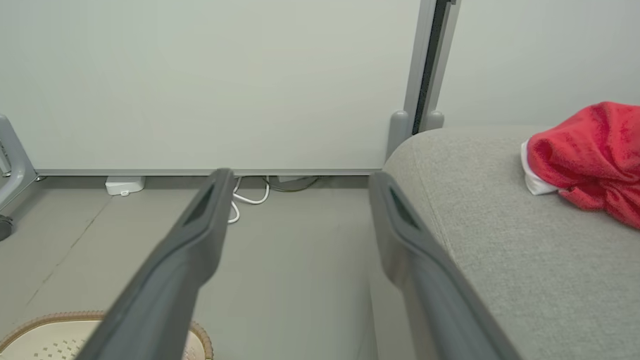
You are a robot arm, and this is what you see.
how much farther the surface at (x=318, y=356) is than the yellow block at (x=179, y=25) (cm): Can't see any yellow block.
the surface at (x=531, y=220) camera distance (cm): 32.1
estimated 3D distance, the grey seat at (x=596, y=305) to the surface at (x=30, y=114) (cm): 103.7
